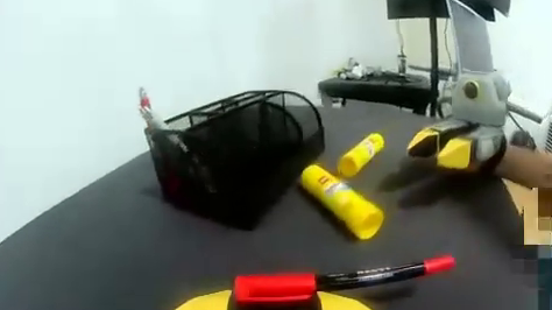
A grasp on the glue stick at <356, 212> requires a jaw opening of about 2.9 cm.
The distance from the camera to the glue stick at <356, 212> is 21.0 cm.
